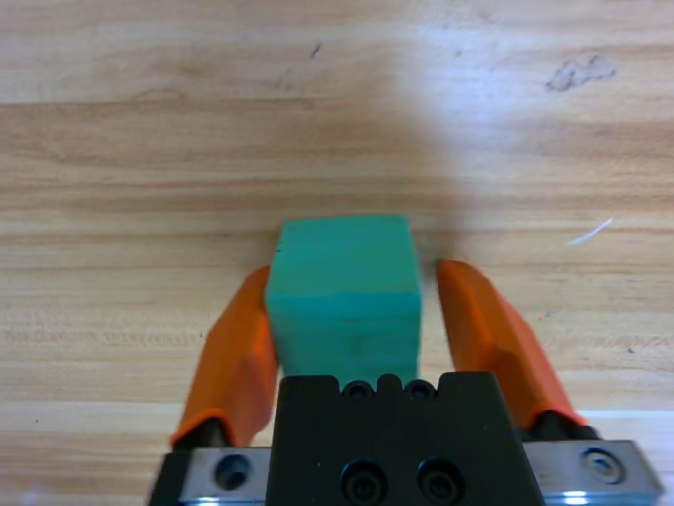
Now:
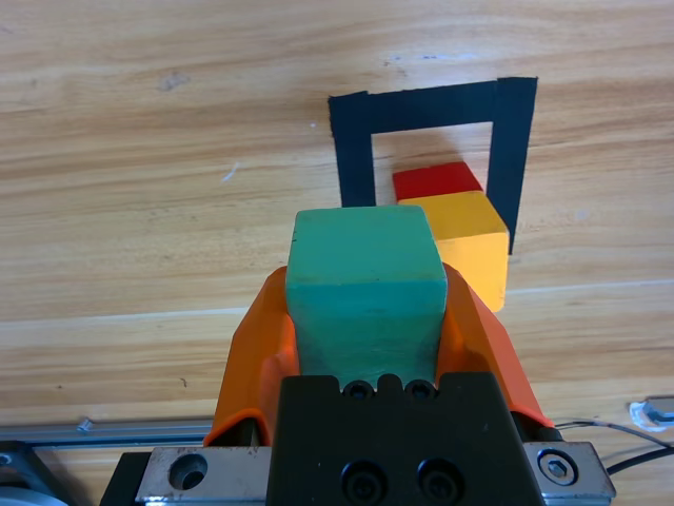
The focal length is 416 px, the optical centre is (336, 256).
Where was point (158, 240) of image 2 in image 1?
hidden
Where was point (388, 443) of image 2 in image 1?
on the gripper
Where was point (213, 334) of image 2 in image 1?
hidden
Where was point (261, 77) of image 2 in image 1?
out of view
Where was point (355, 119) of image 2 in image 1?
out of view
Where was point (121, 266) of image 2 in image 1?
hidden
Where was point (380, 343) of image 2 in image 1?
moved
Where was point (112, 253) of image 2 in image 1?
hidden
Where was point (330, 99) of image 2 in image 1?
out of view
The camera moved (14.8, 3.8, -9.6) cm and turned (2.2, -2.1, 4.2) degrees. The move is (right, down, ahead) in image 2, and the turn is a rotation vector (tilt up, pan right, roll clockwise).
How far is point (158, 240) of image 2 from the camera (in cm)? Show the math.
In image 1: hidden, so can't triangulate
Estimated depth ≈ 25.6 cm
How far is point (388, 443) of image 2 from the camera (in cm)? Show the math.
In image 1: it moves with the camera, so can't triangulate
Estimated depth ≈ 6.3 cm
